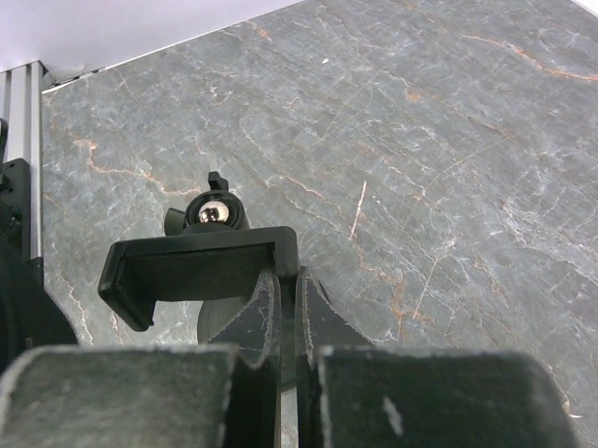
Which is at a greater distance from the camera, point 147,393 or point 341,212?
Point 341,212 is deeper.
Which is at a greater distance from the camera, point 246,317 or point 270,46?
Point 270,46 is deeper.
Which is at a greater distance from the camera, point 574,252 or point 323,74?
Point 323,74 is deeper.
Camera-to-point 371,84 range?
Roughly 17.9 inches from the viewpoint.
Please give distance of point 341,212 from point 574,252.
The distance is about 8.0 inches.
